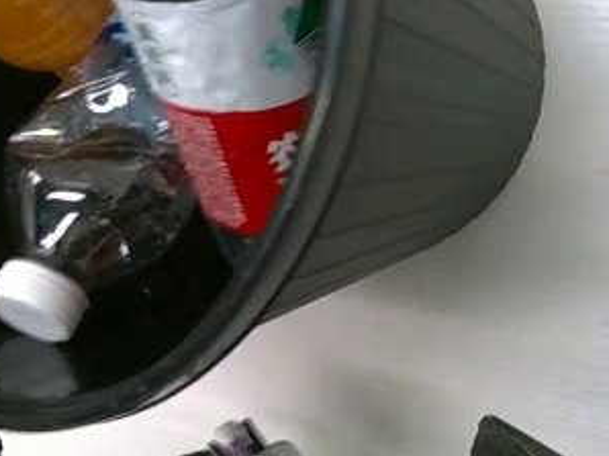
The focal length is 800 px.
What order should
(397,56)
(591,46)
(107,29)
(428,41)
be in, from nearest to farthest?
(397,56)
(428,41)
(107,29)
(591,46)

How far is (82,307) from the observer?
0.883ft

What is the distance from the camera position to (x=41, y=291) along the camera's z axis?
0.26 meters

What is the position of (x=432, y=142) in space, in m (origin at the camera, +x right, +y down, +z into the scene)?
(0.040, -0.026, 0.262)

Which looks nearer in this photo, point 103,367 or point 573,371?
point 103,367

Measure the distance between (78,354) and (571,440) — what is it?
26.7cm

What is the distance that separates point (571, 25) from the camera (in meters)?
0.40

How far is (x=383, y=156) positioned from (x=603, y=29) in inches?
8.68

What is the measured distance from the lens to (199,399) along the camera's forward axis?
52.4cm

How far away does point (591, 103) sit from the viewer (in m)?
0.40

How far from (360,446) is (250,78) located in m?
0.30

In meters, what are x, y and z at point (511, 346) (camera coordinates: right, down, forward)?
(0.108, 0.063, 0.421)

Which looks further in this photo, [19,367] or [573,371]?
[573,371]

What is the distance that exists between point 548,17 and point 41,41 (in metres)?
0.24

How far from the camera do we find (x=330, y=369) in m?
0.47

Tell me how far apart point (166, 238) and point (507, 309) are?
205mm

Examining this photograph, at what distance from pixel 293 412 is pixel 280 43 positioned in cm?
31.5

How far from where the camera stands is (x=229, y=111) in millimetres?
230

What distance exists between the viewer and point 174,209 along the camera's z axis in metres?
0.29

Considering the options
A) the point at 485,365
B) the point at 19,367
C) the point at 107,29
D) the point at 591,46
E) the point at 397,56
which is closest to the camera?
the point at 397,56

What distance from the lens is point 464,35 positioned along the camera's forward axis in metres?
0.27

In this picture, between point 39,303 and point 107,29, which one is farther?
point 107,29

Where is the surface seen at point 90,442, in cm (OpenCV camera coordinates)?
(-16.0, 16.0, 57.7)
